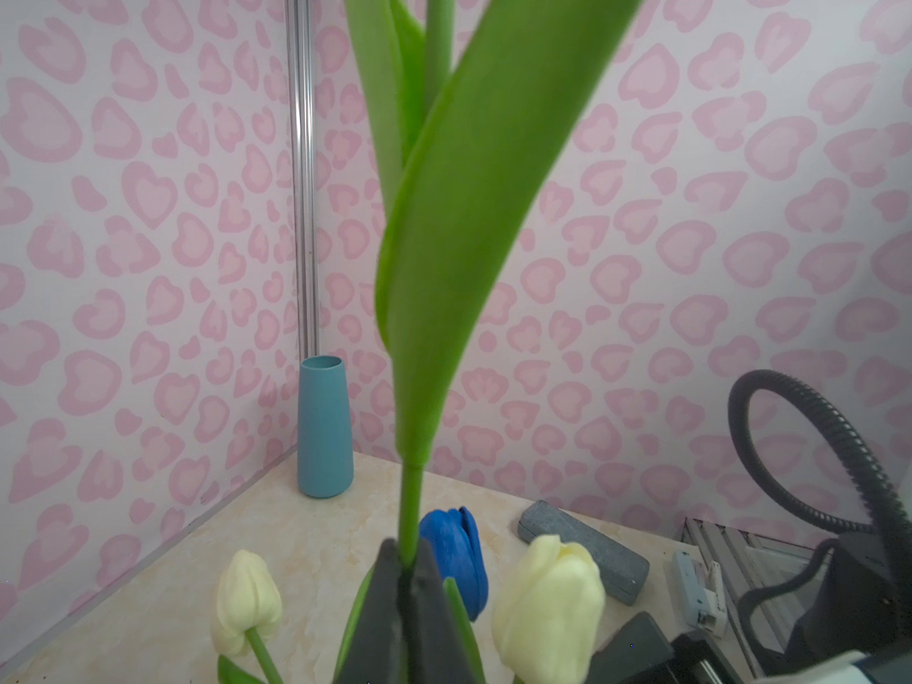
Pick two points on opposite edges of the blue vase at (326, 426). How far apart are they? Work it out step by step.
True size ~ 8.7 cm
Edge pixels: (297, 426), (350, 426)
Size in the image = 350 - 297 = 53 px
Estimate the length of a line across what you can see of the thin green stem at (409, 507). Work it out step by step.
True size ~ 2.2 cm
Edge pixels: (405, 568), (413, 465)
Size in the image = sqrt((413 - 405)**2 + (568 - 465)**2) = 103 px
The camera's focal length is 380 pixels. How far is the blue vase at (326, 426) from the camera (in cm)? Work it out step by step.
Depth = focal length * true size / size in the image = 380 * 8.7 / 53 = 62.4 cm
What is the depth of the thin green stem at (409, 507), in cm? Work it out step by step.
Depth = focal length * true size / size in the image = 380 * 2.2 / 103 = 8.1 cm
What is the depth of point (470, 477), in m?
0.785
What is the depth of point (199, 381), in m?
0.601
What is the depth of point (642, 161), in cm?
56.6
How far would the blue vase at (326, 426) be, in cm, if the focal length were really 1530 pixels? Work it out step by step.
Depth = focal length * true size / size in the image = 1530 * 8.7 / 53 = 251.2 cm
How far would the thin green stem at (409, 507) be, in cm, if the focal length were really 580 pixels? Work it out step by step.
Depth = focal length * true size / size in the image = 580 * 2.2 / 103 = 12.4 cm
